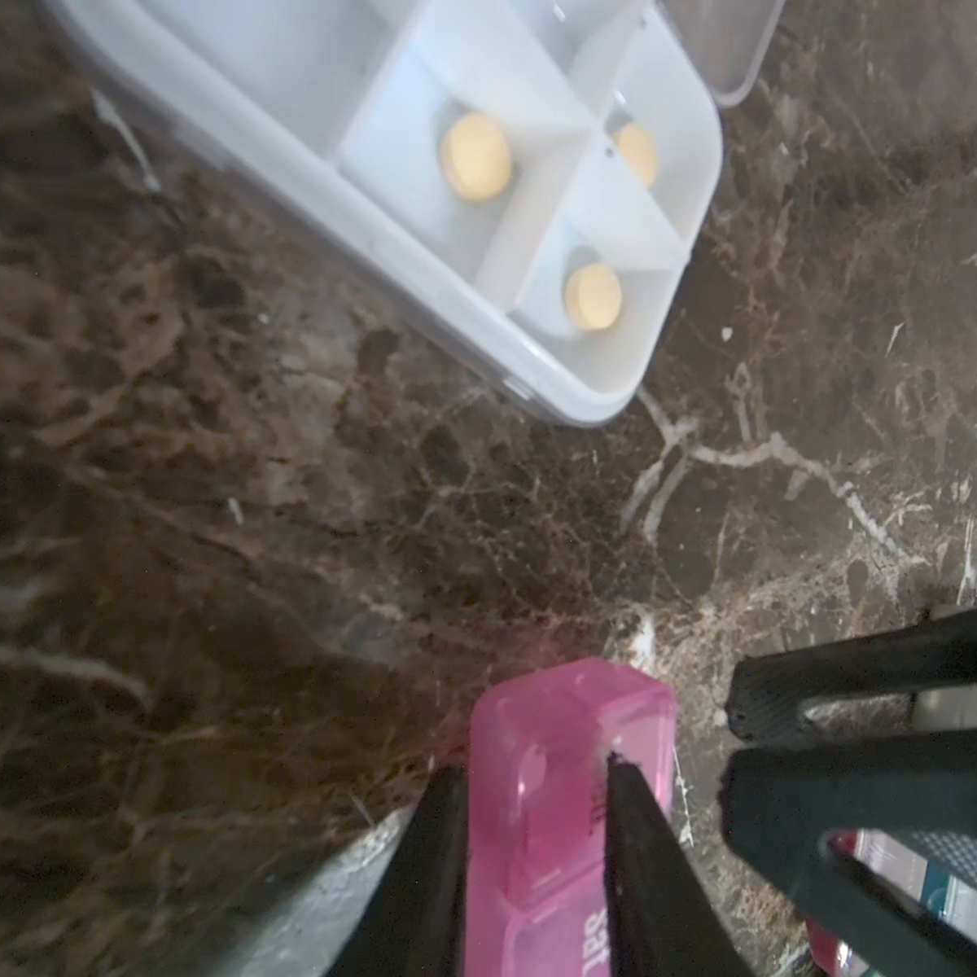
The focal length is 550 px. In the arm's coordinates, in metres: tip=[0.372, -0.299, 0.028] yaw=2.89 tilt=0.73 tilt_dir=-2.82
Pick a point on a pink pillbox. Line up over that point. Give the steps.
Pink pillbox: at (570, 718)
Going straight down, the gripper lands at: (532, 799)
Error right in the picture: about 0.005 m
Error up in the picture: about 0.015 m
Picture right, in the arm's axes = (cos(yaw), sin(yaw)) = (cos(2.89), sin(2.89)) = (-0.969, 0.249)
Picture up, in the arm's axes = (-sin(yaw), cos(yaw)) = (-0.249, -0.969)
Move = error right * picture right + error up * picture up = 0.005 * (-0.969, 0.249) + 0.015 * (-0.249, -0.969) = (-0.009, -0.013) m
New position = tip + move = (0.372, -0.299) + (-0.009, -0.013) = (0.363, -0.312) m
Length of the move = sqrt((-0.009)^2 + (-0.013)^2) = 0.016 m
Already lined up (within 0.02 m)? 0.016 < 0.02, so yes
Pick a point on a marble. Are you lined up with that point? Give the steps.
Marble: at (181, 507)
Going straight down, the gripper lands at: (532, 799)
Error right in the picture: about -0.047 m
Error up in the picture: about 0.050 m
Picture right, in the arm's axes = (cos(yaw), sin(yaw)) = (cos(2.89), sin(2.89)) = (-0.969, 0.249)
Picture up, in the arm's axes = (-sin(yaw), cos(yaw)) = (-0.249, -0.969)
Move = error right * picture right + error up * picture up = -0.047 * (-0.969, 0.249) + 0.050 * (-0.249, -0.969) = (0.033, -0.060) m
New position = tip + move = (0.372, -0.299) + (0.033, -0.060) = (0.405, -0.359) m
Length of the move = sqrt(0.033^2 + (-0.060)^2) = 0.068 m
Lined up (within 0.02 m)? 0.068 >= 0.02, so no
